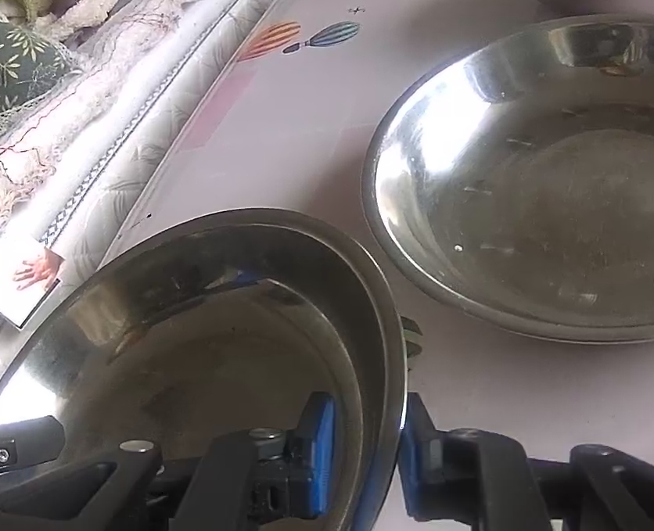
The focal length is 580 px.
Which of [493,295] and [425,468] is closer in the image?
[425,468]

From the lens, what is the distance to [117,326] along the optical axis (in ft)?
0.739

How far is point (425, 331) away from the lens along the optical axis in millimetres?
220

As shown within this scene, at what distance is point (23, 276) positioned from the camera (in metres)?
0.376

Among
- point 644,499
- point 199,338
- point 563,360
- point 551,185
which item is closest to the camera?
point 644,499

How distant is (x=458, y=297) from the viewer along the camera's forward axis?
0.594ft

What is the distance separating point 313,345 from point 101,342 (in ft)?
0.313

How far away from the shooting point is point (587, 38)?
0.842 ft

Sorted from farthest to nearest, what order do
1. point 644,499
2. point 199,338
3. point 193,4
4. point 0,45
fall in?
point 193,4 → point 0,45 → point 199,338 → point 644,499

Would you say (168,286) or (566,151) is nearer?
(168,286)

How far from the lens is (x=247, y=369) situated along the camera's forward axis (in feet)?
0.645

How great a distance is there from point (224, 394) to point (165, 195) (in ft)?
0.664

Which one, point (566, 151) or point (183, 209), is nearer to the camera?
point (566, 151)

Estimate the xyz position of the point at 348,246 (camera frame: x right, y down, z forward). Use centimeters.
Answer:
(0.6, -0.6, 17.4)

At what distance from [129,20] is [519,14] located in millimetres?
387

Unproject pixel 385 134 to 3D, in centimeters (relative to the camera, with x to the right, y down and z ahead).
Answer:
(2.5, -5.8, 25.5)

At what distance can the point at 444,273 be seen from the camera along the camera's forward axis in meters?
0.205

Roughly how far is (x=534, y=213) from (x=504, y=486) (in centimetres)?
17.8

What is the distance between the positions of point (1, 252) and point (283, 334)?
281 millimetres

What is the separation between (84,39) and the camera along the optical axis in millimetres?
633

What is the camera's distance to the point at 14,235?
383mm

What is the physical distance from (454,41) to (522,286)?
220mm

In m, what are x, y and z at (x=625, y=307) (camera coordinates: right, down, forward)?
(0.105, 0.015, 0.188)
